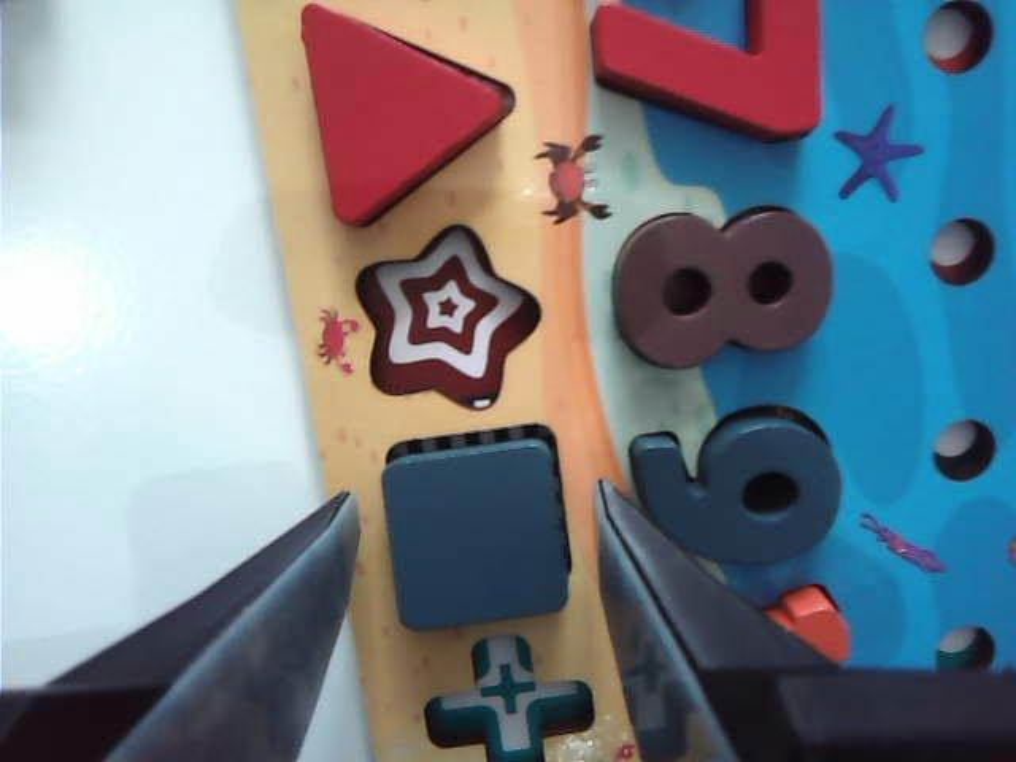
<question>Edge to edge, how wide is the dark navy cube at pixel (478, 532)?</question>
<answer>about 3.4 cm</answer>
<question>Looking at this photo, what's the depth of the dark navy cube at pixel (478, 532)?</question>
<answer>about 13.8 cm</answer>
